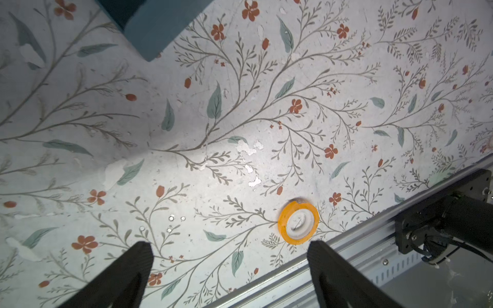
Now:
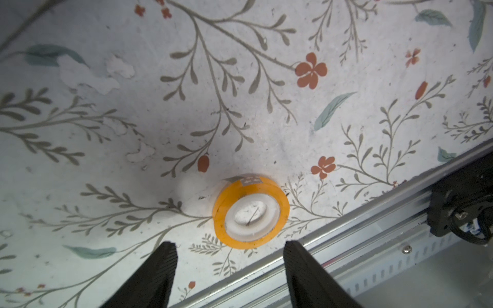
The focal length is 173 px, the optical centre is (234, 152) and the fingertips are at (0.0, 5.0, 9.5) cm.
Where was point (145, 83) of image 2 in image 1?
[266, 152]
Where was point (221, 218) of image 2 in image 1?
[285, 222]
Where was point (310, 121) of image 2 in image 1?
[329, 173]
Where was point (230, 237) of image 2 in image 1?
[287, 234]
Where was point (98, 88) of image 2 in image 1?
[248, 152]
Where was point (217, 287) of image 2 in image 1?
[269, 276]
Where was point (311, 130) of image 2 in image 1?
[330, 178]
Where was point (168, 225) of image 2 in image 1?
[255, 224]
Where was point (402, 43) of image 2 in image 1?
[369, 142]
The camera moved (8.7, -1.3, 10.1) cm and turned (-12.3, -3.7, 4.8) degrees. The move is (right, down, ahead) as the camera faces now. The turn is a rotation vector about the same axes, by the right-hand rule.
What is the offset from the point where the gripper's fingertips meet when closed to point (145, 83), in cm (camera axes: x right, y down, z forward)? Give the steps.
In image 1: (266, 152)
Lens distortion: small
Without the rotation = (266, 152) rotated by (12.3, 3.7, -4.8) degrees = (277, 111)
Parallax in x = 277 - 145 = 132 px
Pixels from centre = 277 - 234 = 43 px
Depth = (focal length * move right - pixels from centre * move ahead) / parallax = (173 * 8.7 - 43 * 10.1) / 132 = (1505.1 - 434.3) / 132 = 1070.8 / 132 = 8.1 cm
Right of the camera ≈ -4.2 cm
Down from the camera ≈ -3.1 cm
From the fingertips = (right, down, depth) - fingertips = (-4.2, -3.1, 8.1) - (0.0, 5.0, 9.5) = (-4.2, -8.1, -1.4) cm
Would the fingertips close on that exact spot? no
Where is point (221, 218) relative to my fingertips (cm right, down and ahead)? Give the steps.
In image 1: (285, 222)
Lens distortion: small
Without the rotation = (285, 222) rotated by (12.3, 3.7, -4.8) degrees = (298, 178)
Parallax in x = 298 - 221 = 77 px
Pixels from centre = 298 - 234 = 64 px
Depth = (focal length * move right - pixels from centre * move ahead) / parallax = (173 * 8.7 - 64 * 10.1) / 77 = (1505.1 - 646.4) / 77 = 858.7 / 77 = 11.2 cm
Right of the camera ≈ -0.8 cm
Down from the camera ≈ 4.0 cm
From the fingertips = (right, down, depth) - fingertips = (-0.8, 4.0, 11.2) - (0.0, 5.0, 9.5) = (-0.8, -1.0, 1.7) cm
Would the fingertips close on that exact spot? no
